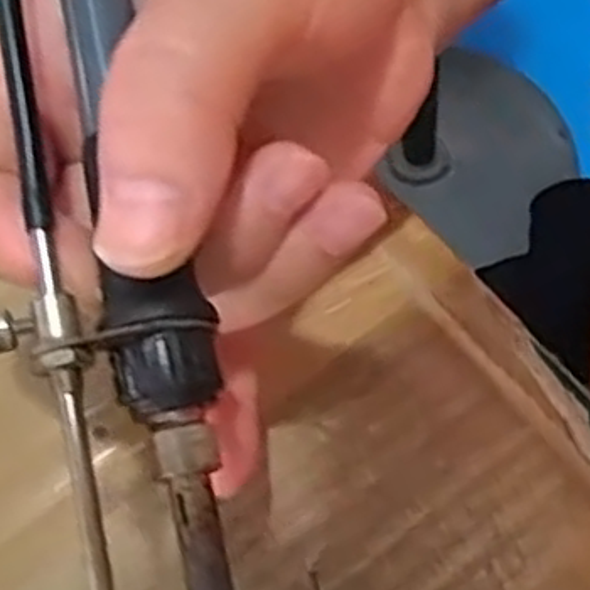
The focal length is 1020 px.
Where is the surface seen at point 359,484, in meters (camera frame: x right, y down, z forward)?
(0.017, 0.049, 0.260)

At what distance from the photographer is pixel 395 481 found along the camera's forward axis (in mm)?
260

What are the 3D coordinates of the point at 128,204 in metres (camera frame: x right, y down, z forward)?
(-0.028, -0.015, 0.177)

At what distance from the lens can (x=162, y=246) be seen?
0.175 m

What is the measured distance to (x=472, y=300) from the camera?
0.931 ft

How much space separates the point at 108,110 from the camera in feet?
0.583

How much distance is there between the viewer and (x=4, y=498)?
0.269m

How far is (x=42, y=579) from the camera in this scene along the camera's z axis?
0.841 feet

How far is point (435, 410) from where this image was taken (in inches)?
10.50

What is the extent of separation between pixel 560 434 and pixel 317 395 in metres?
0.066

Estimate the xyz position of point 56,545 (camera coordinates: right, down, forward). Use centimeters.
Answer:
(-6.1, 6.4, 26.0)

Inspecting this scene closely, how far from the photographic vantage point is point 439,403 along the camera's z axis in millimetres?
268

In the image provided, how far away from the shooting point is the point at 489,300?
0.935ft
